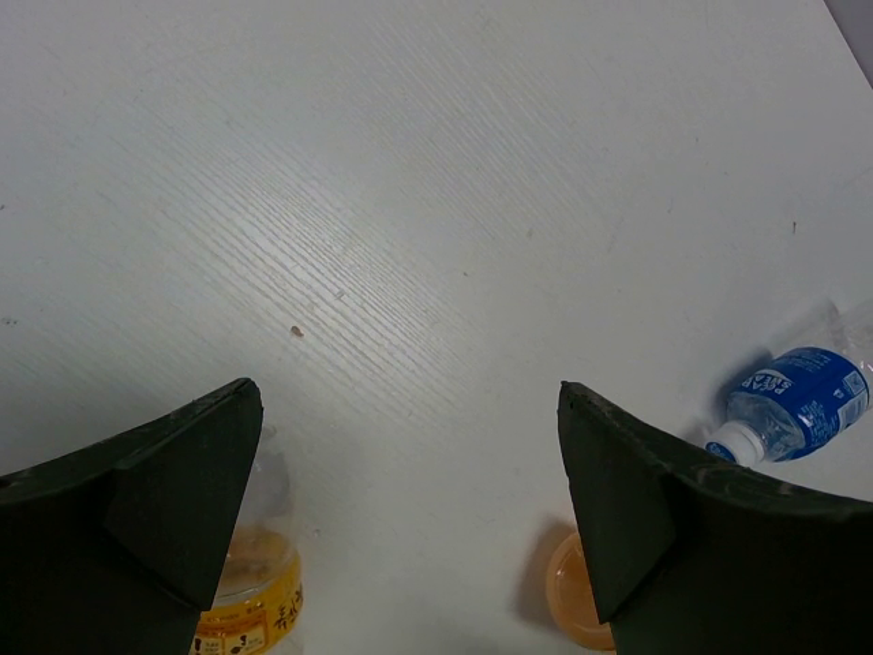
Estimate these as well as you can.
Pushing the blue-label bottle located at (800, 404) to the yellow-labelled bottle located at (253, 601) moves it, in depth from the camera, closer
Sliding the yellow-labelled bottle located at (253, 601) over to the blue-label bottle located at (800, 404) would move it in the image in this vertical direction: up.
The sideways direction that takes the gripper away from the blue-label bottle located at (800, 404) is left.
direction to move the yellow-labelled bottle located at (253, 601) to reach the blue-label bottle located at (800, 404), left or right: right
